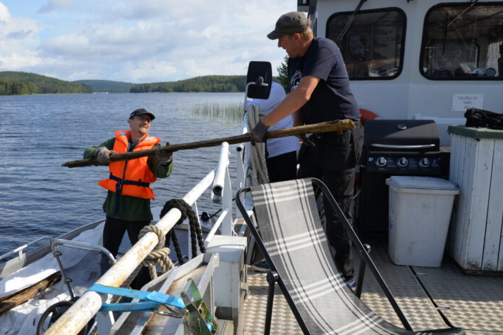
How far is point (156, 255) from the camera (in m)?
2.139
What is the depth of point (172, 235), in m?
2.672
